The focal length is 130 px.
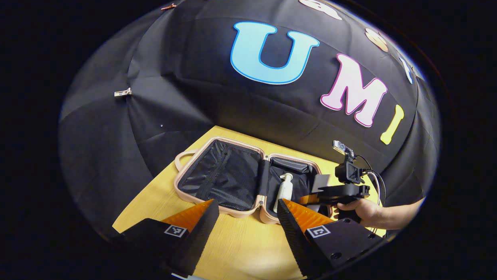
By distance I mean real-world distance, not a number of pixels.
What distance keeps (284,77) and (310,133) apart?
0.32 metres

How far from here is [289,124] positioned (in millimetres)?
561

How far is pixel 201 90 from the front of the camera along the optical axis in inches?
20.78

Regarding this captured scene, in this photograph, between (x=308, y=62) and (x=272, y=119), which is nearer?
(x=308, y=62)

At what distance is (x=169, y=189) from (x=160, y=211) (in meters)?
0.09

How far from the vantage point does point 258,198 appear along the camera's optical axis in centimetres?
32.5

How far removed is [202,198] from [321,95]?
1.934ft

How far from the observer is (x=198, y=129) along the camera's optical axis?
69.3 centimetres

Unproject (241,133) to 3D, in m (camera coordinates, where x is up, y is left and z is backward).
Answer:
(0.039, 0.037, -0.712)

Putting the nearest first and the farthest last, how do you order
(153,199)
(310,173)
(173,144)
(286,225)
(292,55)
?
(286,225)
(153,199)
(292,55)
(310,173)
(173,144)

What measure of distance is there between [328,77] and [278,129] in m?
0.37

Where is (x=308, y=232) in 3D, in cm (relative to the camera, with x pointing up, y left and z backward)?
(-7.5, -4.4, -6.1)

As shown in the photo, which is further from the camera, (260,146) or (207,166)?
(260,146)

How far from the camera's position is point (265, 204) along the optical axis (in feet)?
1.00

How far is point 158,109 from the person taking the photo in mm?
518

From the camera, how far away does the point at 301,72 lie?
40.0cm

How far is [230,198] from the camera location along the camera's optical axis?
321mm
